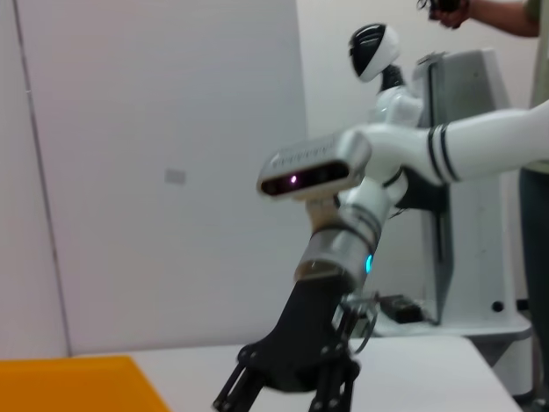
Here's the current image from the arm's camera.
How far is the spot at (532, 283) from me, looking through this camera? Approx. 1.474 meters
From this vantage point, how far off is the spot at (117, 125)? Approx. 0.790 meters
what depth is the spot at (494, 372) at Approx. 1.999 meters
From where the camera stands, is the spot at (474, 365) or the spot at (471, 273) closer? The spot at (474, 365)
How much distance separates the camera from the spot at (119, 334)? Approx. 0.833 meters
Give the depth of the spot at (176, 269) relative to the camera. Approx. 0.816 meters
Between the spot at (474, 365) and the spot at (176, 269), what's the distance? Approx. 0.436 meters
